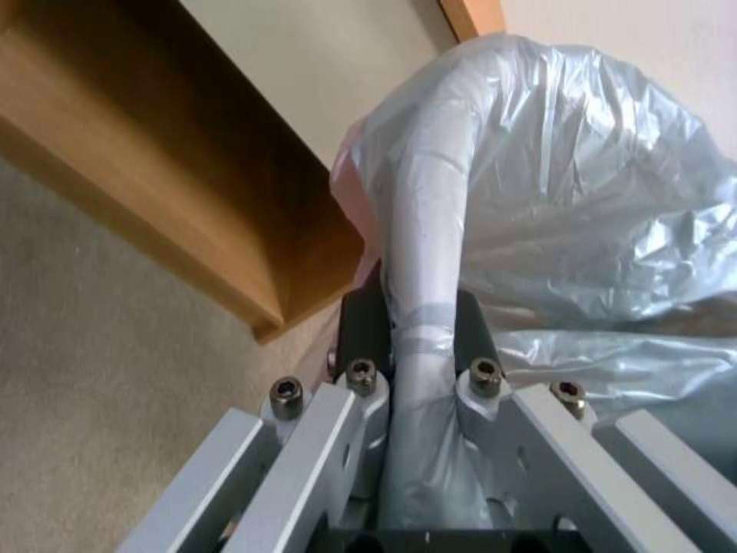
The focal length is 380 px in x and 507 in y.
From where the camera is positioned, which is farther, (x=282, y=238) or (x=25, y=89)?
(x=282, y=238)

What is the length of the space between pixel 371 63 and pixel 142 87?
337 mm

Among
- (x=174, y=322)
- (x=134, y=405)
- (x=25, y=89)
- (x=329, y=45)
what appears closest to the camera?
(x=329, y=45)

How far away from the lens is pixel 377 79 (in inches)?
11.61

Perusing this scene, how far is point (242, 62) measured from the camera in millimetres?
295

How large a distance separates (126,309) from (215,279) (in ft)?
0.337

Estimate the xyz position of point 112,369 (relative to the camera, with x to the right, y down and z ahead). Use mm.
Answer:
(-284, 78, 413)

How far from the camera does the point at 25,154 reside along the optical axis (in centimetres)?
37.4

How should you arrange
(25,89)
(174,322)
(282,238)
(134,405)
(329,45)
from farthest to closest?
(282,238), (174,322), (134,405), (25,89), (329,45)

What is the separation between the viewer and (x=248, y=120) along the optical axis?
0.594 meters

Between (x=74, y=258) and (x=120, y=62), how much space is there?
0.602ft

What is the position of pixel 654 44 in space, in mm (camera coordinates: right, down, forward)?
(486, -295, 628)

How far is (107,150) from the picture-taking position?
16.06 inches

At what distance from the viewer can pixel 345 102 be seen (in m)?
0.311

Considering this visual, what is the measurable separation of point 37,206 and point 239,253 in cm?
21.5

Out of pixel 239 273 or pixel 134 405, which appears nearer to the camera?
pixel 134 405

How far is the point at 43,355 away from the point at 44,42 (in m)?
0.241

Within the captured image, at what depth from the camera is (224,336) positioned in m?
0.533

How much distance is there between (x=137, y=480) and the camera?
1.315ft

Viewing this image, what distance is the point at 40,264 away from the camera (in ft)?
1.267

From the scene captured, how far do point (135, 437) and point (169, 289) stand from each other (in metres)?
0.141

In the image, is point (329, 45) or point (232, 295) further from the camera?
point (232, 295)

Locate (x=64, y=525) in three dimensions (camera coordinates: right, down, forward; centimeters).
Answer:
(-28.1, 17.3, 34.3)
